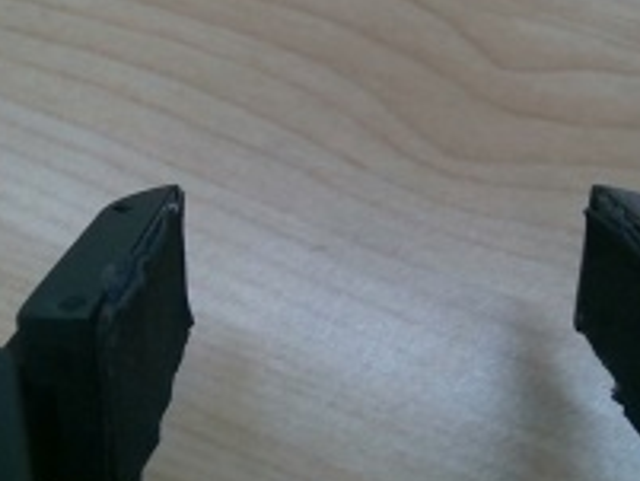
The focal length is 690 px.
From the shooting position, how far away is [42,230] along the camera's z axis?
0.137 m

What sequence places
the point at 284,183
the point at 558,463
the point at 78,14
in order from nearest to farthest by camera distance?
1. the point at 558,463
2. the point at 284,183
3. the point at 78,14

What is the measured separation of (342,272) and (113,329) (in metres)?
0.065

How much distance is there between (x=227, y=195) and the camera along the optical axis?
5.42 inches

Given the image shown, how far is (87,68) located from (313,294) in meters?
0.074

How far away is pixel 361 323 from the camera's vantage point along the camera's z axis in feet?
0.413

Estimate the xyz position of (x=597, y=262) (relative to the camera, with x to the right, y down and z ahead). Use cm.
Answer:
(3.7, 0.3, 9.3)

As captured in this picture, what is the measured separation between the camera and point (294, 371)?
12.3 centimetres

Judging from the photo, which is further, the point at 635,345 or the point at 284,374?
the point at 284,374

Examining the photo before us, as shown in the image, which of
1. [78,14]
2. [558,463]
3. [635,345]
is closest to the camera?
[635,345]

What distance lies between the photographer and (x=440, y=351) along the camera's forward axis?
12.3cm

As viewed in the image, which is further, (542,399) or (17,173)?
(17,173)

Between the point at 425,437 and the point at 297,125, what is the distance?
2.60 inches

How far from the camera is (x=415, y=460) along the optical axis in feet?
0.381

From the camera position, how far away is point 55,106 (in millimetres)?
149

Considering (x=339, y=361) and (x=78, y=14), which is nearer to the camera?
(x=339, y=361)

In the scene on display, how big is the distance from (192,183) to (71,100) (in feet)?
0.117

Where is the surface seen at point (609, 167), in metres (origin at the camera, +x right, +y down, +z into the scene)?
(0.057, -0.015, 0.135)

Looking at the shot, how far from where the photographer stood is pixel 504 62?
0.481ft

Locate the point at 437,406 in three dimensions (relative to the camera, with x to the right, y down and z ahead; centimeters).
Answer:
(2.0, 2.8, 11.9)

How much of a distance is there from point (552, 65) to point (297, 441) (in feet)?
0.304

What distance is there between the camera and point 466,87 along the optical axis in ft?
0.474

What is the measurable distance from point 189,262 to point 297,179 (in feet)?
0.088
